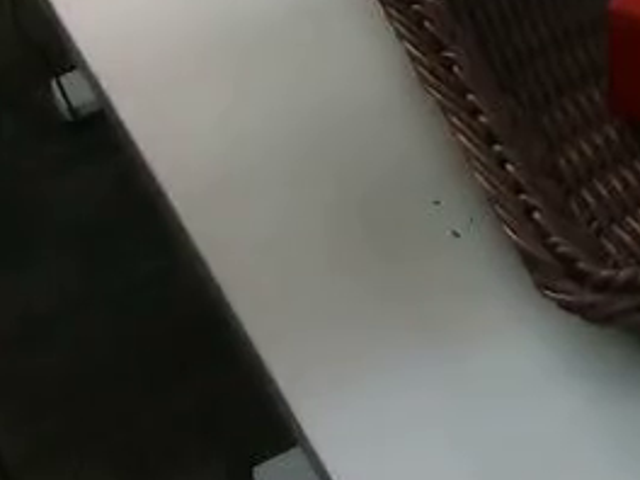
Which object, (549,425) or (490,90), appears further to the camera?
(490,90)

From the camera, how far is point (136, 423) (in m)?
1.371

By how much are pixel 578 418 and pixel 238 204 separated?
0.154 metres

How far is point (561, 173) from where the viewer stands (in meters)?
0.517

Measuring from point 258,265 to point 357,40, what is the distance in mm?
121

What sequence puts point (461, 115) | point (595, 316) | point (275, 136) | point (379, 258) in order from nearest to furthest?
point (595, 316)
point (461, 115)
point (379, 258)
point (275, 136)

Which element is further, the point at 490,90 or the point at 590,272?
the point at 490,90

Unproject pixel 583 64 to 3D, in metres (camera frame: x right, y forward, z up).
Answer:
(0.099, 0.553, 0.067)

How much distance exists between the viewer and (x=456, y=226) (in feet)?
1.705

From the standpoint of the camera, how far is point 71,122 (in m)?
1.652

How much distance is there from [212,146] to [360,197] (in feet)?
0.211

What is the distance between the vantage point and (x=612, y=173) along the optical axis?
1.688 feet

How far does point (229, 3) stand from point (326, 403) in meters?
0.210

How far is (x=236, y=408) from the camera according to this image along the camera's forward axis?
136.5 centimetres

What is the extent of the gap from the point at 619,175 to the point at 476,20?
100 mm

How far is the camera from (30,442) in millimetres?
1375

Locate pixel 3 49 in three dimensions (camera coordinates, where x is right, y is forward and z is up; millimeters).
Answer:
(-358, 1745, 218)

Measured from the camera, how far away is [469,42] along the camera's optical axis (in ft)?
1.858

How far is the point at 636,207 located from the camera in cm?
50.2

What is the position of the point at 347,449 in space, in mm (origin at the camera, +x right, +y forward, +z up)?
(9, 463, -66)

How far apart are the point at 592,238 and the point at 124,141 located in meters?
0.191

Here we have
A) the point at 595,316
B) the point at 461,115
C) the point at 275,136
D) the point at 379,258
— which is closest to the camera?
the point at 595,316
